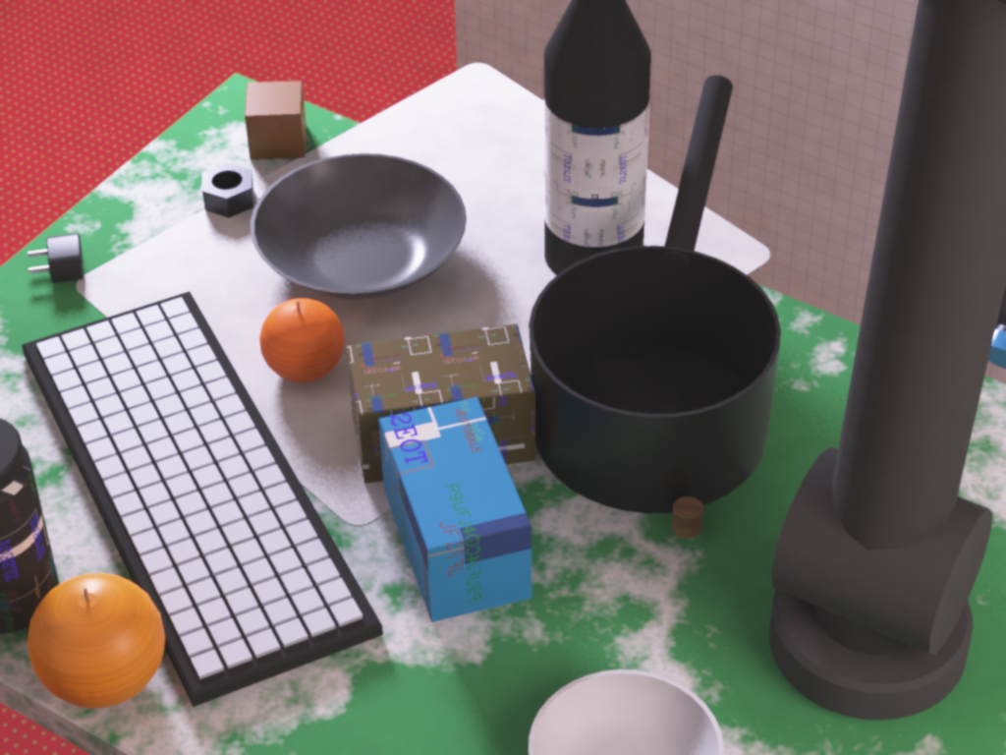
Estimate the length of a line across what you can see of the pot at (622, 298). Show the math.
Real span ≈ 15.7 cm
Edge pixels: (533, 305), (762, 288)
Span in the image = sqrt((762 - 533)^2 + (305 - 288)^2) = 230 px
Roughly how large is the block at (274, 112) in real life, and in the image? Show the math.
Real span ≈ 6.1 cm
Edge pixels: (274, 81), (276, 158)
Span in the image = sqrt((276 - 274)^2 + (158 - 81)^2) = 77 px
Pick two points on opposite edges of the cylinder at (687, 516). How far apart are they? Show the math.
Real span ≈ 2.8 cm
Edge pixels: (687, 496), (687, 538)
Span in the image = 538 - 496 = 42 px
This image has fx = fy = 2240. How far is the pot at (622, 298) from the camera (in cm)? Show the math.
Distance = focal length * real span / span in the image = 2240 * 15.7 / 230 = 152.9 cm
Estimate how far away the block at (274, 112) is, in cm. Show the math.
Distance = focal length * real span / span in the image = 2240 * 6.1 / 77 = 177.5 cm
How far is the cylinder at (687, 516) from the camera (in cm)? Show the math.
Distance = focal length * real span / span in the image = 2240 * 2.8 / 42 = 149.3 cm
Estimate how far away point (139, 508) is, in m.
1.51
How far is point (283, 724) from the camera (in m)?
1.40
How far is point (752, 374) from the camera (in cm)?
158.6
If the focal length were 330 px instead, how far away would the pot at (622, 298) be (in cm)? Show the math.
Distance = focal length * real span / span in the image = 330 * 15.7 / 230 = 22.5 cm
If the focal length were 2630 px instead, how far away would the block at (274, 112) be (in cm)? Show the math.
Distance = focal length * real span / span in the image = 2630 * 6.1 / 77 = 208.4 cm
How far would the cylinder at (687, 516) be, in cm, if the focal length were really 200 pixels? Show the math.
Distance = focal length * real span / span in the image = 200 * 2.8 / 42 = 13.3 cm
